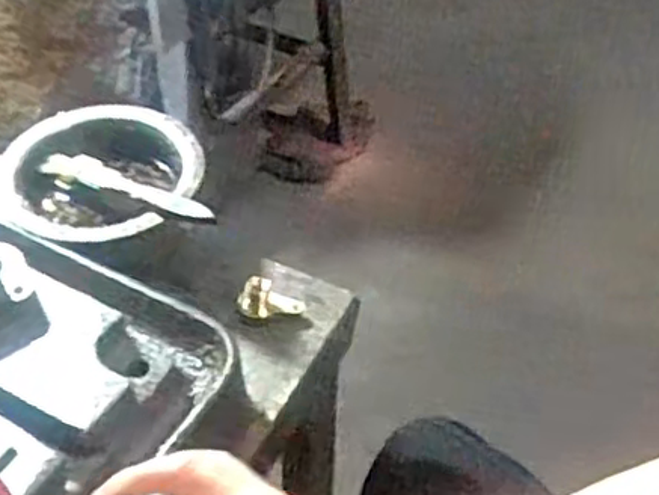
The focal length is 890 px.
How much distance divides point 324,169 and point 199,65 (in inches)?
25.44

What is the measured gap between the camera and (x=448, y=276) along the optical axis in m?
1.521

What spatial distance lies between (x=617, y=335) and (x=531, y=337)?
0.459 feet

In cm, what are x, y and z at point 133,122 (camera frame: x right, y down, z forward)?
(-14.0, -8.9, 63.1)

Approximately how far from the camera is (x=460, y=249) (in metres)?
1.563

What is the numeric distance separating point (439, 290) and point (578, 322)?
0.228 meters

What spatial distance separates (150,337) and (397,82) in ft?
4.343

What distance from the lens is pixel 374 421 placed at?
4.702 feet

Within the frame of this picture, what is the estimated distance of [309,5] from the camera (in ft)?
4.968

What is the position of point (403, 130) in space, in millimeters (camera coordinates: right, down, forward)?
(156, -246, 1880)

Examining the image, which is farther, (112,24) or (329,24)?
(329,24)

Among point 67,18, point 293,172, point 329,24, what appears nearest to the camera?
point 67,18

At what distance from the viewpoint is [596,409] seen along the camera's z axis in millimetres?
1450

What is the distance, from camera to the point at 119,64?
1154 mm

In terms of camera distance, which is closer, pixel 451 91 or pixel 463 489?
pixel 463 489

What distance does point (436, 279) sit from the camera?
1.509 metres

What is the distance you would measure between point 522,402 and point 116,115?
99.6 centimetres

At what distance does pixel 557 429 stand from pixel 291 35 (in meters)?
0.808

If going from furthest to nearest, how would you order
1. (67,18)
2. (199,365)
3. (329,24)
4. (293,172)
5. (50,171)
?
(293,172), (329,24), (67,18), (50,171), (199,365)

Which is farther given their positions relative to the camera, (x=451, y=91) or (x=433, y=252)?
(x=451, y=91)

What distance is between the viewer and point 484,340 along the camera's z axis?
146.5 cm

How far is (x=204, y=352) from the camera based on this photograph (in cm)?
51.6

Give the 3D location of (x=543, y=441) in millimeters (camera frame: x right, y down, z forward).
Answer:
(346, 313, 1447)
